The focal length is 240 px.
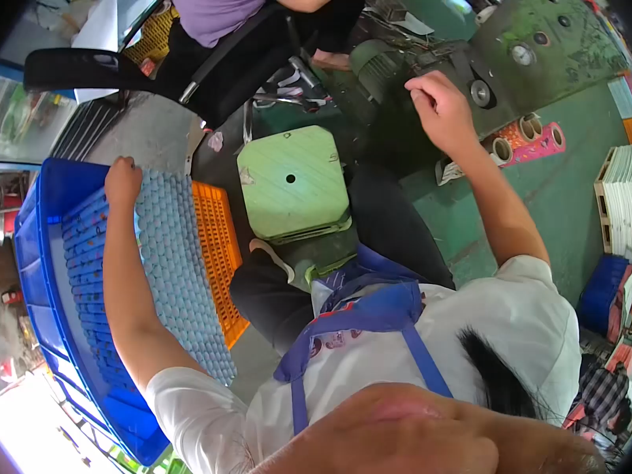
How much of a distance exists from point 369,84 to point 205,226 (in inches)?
33.66

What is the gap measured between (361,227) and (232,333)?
0.657 metres

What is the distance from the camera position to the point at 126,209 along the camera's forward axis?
1.009 feet

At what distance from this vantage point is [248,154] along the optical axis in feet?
2.083

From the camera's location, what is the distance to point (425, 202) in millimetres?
1203

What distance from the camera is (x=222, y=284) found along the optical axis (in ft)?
2.891

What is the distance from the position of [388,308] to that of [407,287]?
4.8 centimetres

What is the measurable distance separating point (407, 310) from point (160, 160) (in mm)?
1426

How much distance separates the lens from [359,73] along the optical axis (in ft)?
2.645

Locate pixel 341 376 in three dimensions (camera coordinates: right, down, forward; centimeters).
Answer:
(2.7, 15.0, 22.9)

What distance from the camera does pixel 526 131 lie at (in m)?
0.597

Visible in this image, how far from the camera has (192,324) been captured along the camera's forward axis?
53.1cm

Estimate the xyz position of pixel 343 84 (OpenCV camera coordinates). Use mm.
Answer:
(116, -677, 919)

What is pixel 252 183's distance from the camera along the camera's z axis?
0.644 metres

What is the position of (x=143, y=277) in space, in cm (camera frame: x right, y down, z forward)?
(-26.9, 6.2, 30.3)

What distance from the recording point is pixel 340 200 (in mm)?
629
